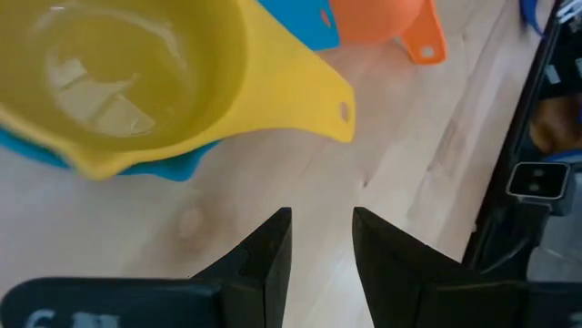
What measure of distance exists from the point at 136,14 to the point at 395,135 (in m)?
0.183

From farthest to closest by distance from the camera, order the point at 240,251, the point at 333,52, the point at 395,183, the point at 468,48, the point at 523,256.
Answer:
1. the point at 468,48
2. the point at 523,256
3. the point at 395,183
4. the point at 333,52
5. the point at 240,251

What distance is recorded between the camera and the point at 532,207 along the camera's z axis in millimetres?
278

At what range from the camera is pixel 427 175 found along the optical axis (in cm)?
24.8

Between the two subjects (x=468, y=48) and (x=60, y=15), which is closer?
(x=60, y=15)

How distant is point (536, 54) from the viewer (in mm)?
399

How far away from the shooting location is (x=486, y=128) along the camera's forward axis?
1.011 ft

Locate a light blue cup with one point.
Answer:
(182, 164)

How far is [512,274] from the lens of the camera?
0.274m

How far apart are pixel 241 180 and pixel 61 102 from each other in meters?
0.083

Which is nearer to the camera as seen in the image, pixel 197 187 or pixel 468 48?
pixel 197 187

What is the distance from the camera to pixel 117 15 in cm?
11.6

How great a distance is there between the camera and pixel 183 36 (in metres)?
0.119

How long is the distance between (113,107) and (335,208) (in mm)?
135

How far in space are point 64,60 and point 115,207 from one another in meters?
0.061

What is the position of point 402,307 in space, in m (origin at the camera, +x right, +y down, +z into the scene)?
(0.025, 0.032, 0.067)

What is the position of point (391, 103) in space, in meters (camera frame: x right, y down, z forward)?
(0.075, -0.049, 0.226)

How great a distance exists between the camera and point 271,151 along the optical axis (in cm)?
16.9
